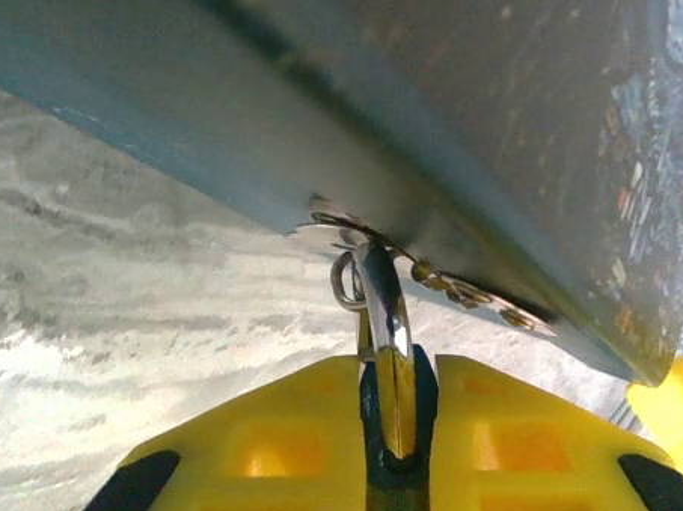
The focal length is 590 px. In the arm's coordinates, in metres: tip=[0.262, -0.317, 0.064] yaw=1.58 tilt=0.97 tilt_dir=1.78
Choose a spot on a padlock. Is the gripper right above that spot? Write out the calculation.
Padlock: pixel (383, 312)
Where the gripper would land: (199, 304)
Error right in the image ~ -0.008 m, ignoring height (the point only appears right of the landing spot because of the viewpoint)
Error up in the image ~ 0.019 m
Image right, in the arm's axes = (cos(yaw), sin(yaw)) = (cos(1.58), sin(1.58)) = (-0.009, 1.000)
Image up, in the arm's axes = (-sin(yaw), cos(yaw)) = (-1.000, -0.009)
Move = error right * image right + error up * image up = -0.008 * (-0.009, 1.000) + 0.019 * (-1.000, -0.009) = (-0.019, -0.008) m
Goal = tip + move = (0.262, -0.317) + (-0.019, -0.008) = (0.243, -0.325) m
Length of the move = sqrt((-0.019)**2 + (-0.008)**2) = 0.021 m
Lined up (within 0.02 m)? 0.021 >= 0.02, so no
